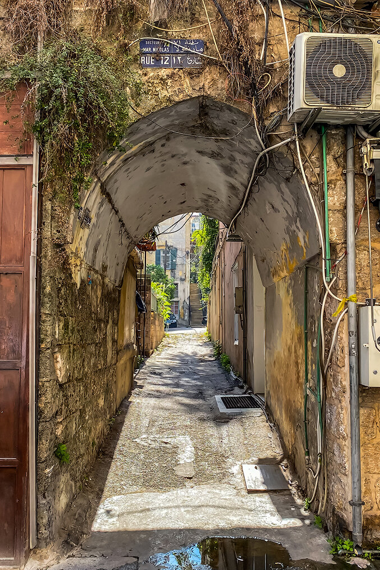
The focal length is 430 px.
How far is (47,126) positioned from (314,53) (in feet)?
6.88

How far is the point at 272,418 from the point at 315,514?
7.99 feet

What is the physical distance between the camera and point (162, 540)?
359 centimetres

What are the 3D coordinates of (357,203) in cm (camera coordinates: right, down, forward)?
(139, -67, 360)

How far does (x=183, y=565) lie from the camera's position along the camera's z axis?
3212 mm

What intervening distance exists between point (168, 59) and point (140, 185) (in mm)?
1816

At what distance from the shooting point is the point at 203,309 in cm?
4330

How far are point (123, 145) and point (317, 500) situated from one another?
371 cm

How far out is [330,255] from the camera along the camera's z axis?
361 cm

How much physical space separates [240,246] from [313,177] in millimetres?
6643

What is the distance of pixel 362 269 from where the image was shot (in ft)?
11.6

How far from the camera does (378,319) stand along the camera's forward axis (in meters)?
3.26

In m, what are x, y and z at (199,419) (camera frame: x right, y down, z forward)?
(0.15, 2.18, 7.02)

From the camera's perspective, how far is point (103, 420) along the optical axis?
566 cm

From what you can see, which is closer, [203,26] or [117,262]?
[203,26]

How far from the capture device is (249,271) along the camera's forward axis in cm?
919

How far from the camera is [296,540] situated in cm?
355

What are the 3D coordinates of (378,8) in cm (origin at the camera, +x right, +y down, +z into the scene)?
(155, -228, 361)

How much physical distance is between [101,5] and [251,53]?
51.1 inches

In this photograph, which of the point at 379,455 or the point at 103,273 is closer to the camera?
the point at 379,455

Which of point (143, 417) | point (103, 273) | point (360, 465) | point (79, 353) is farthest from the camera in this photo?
point (143, 417)

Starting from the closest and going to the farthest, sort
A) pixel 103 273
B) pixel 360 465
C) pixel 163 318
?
1. pixel 360 465
2. pixel 103 273
3. pixel 163 318

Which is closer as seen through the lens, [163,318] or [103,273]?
[103,273]
